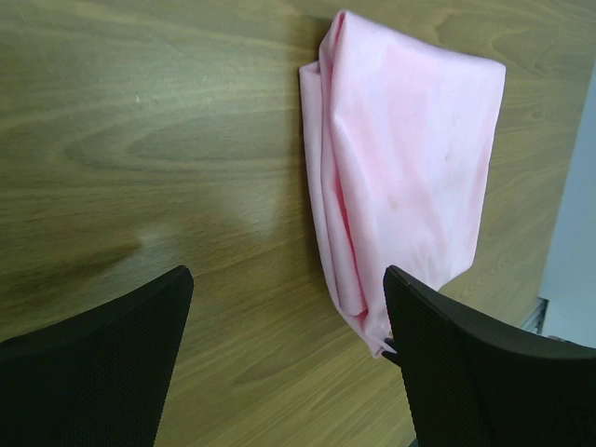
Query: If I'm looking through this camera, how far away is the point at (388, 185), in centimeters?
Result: 25.2
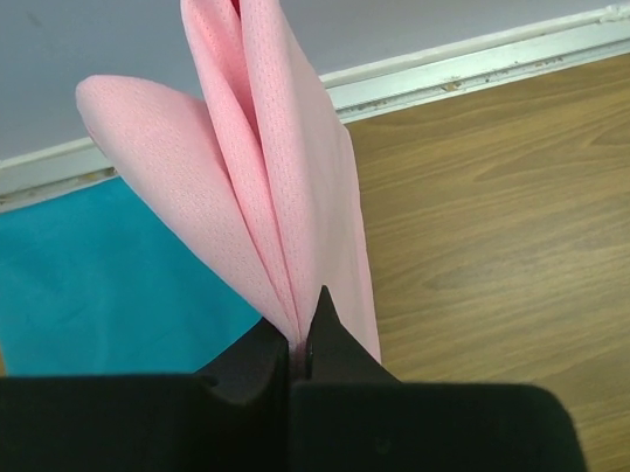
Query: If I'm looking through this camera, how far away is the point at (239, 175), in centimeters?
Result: 10.5
